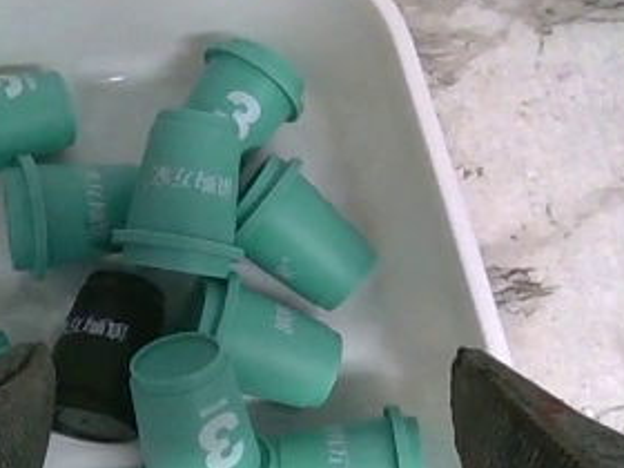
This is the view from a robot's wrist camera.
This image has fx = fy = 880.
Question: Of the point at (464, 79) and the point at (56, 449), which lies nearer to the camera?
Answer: The point at (56, 449).

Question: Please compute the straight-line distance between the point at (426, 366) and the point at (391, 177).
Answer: 5.5 cm.

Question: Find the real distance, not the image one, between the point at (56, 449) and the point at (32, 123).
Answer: 9.5 cm.

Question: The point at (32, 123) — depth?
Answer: 25.4 cm.

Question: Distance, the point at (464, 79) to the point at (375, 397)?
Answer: 12.3 cm.

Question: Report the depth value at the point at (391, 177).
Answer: 25.4 cm.

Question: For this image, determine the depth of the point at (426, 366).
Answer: 24.7 cm.

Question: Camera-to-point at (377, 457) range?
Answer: 23.2 cm.

